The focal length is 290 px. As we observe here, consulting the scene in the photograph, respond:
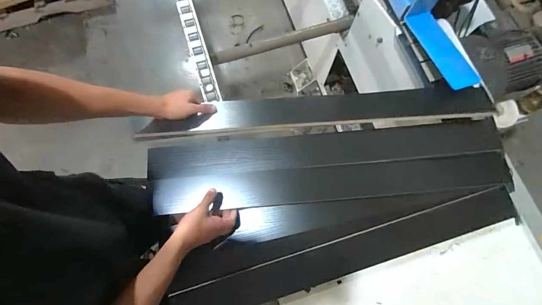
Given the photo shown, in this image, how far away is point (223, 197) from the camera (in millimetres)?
699

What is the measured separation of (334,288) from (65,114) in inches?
28.17

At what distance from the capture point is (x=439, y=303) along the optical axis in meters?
0.719

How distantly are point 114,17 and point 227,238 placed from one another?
1825 millimetres

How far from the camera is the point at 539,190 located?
1623 millimetres

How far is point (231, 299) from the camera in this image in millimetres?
683

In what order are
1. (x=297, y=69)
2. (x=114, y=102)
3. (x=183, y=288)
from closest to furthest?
(x=114, y=102)
(x=183, y=288)
(x=297, y=69)

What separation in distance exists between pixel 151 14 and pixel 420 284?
2081mm

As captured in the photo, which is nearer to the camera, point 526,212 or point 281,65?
point 526,212

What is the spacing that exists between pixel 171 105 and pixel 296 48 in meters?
1.183

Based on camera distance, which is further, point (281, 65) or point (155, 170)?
point (281, 65)

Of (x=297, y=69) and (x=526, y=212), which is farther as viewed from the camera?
(x=297, y=69)

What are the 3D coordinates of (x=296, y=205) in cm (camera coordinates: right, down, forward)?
(6.3, 13.2, 71.7)

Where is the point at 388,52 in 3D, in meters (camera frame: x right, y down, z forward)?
(0.429, -0.365, 1.053)

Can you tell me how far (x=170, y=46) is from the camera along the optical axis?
1874mm

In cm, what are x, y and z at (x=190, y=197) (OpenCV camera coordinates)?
(-19.6, 11.0, 69.4)

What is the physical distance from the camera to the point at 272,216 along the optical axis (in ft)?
2.344

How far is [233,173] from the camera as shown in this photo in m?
0.713

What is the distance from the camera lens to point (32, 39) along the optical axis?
1741 millimetres

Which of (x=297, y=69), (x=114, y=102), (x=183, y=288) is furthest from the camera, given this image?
(x=297, y=69)

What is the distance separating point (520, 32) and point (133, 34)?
1985 millimetres

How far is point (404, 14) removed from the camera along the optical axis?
2.623ft

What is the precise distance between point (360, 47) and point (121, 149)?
128.0 centimetres
